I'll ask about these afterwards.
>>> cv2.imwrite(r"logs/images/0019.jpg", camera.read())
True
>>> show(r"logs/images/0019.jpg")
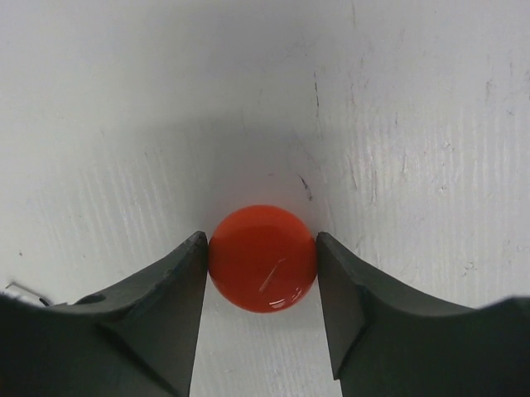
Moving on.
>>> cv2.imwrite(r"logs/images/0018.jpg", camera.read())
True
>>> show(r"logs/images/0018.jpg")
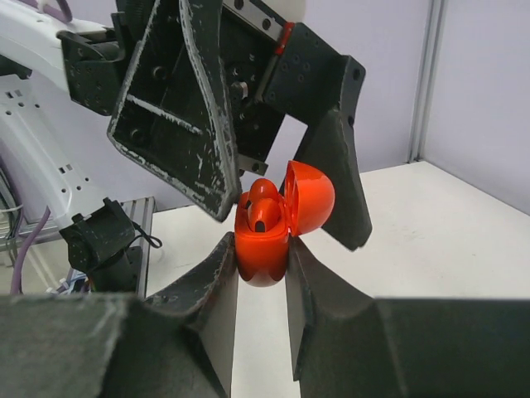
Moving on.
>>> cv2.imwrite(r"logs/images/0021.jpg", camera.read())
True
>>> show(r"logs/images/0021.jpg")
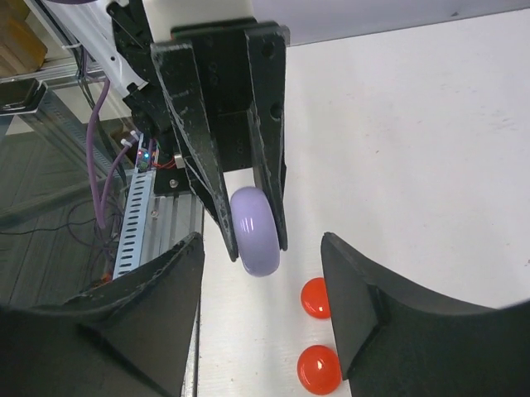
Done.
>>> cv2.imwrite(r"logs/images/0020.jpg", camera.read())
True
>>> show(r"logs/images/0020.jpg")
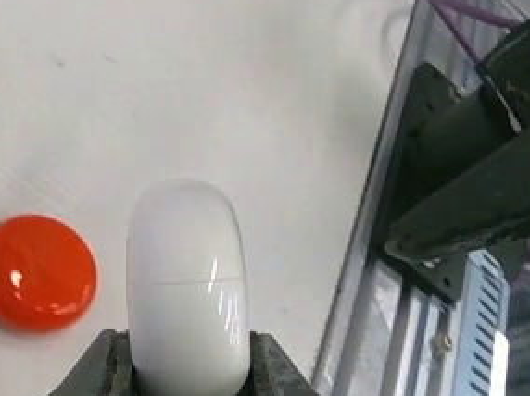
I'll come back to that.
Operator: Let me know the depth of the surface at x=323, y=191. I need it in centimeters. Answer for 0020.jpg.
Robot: approx. 43.2 centimetres
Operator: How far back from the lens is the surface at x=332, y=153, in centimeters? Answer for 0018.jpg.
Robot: approx. 18.8 centimetres
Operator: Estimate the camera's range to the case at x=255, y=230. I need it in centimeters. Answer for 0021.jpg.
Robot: approx. 16.4 centimetres
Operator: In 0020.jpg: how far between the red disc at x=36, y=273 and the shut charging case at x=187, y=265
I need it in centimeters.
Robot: approx. 17.2 centimetres
